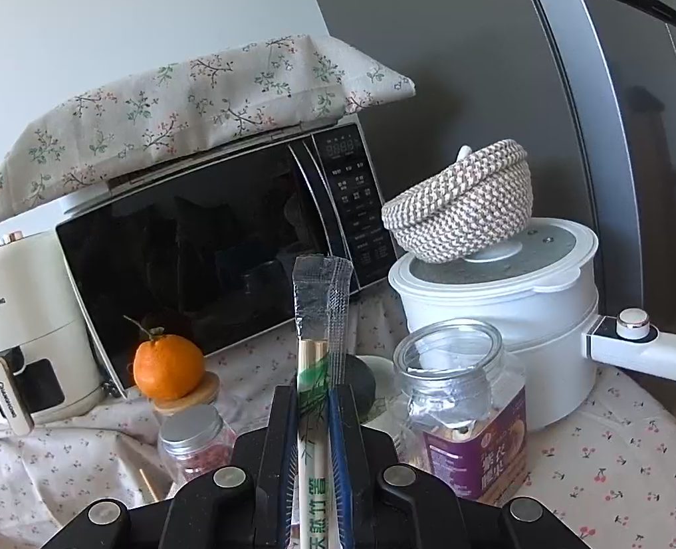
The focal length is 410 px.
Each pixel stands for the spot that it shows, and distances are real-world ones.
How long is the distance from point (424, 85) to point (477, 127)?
0.447 ft

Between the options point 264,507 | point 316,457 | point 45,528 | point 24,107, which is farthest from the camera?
point 24,107

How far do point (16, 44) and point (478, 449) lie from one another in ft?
3.492

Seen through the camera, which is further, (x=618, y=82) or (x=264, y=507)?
(x=618, y=82)

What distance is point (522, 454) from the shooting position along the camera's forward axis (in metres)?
0.312

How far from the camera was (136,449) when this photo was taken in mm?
493

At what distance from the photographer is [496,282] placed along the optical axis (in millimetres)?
336

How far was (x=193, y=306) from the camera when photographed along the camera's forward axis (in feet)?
1.675

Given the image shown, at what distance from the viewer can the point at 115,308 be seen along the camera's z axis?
18.27 inches

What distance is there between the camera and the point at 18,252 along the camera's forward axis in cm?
45.4

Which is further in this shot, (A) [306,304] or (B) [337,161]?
(B) [337,161]

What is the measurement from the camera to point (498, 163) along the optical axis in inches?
13.88

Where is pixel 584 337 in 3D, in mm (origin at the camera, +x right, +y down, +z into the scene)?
(235, 57, 336)

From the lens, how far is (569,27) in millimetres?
375

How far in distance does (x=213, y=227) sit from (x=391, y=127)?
46.0 centimetres

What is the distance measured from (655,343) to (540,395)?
0.405ft

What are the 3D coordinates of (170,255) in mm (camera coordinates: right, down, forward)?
(-211, -25, 488)

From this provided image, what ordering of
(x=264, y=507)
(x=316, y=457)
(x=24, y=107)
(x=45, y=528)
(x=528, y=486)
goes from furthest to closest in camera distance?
(x=24, y=107), (x=45, y=528), (x=528, y=486), (x=316, y=457), (x=264, y=507)

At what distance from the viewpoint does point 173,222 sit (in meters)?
0.484

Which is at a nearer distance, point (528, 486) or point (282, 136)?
point (528, 486)

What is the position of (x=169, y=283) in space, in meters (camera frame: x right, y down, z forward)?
(-0.214, 0.010, 0.492)

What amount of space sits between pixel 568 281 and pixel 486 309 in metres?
0.075

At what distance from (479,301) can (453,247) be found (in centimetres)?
7.0
